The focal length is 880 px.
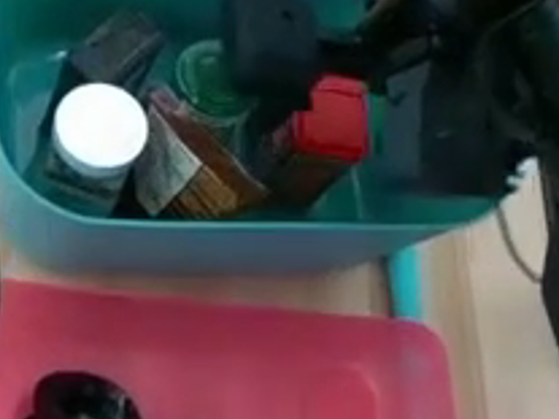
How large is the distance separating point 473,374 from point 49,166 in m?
0.303

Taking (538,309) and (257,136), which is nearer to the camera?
(257,136)

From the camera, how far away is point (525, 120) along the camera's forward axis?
0.345 metres

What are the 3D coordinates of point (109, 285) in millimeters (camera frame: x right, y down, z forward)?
(-96, 42, 492)

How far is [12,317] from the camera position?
0.460 metres

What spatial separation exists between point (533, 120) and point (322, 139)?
16.6cm

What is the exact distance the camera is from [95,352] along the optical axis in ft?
1.559

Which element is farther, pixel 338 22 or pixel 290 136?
pixel 338 22

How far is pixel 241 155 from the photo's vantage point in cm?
46.7

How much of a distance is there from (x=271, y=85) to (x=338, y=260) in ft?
0.495

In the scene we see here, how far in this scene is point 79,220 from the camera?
37.1 centimetres

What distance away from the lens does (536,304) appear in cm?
61.0

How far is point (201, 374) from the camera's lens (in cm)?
49.6

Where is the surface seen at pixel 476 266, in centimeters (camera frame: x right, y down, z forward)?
(12.9, 3.6, 60.3)

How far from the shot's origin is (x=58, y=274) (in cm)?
48.1

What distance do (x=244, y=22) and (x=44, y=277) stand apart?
18.9 cm

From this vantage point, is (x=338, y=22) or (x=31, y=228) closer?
(x=31, y=228)

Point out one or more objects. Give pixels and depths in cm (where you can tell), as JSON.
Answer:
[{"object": "white-lidded jar", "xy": [103, 128], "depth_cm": 40.8}, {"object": "tin", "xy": [330, 120]}]
